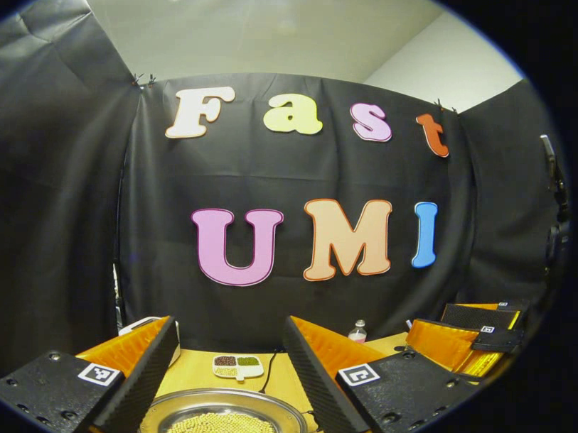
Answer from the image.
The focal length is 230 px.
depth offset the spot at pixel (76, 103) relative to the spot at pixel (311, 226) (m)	-0.438
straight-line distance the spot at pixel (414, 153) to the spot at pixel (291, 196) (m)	0.592
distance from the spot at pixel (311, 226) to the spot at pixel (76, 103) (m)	0.871
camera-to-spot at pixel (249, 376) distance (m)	0.506
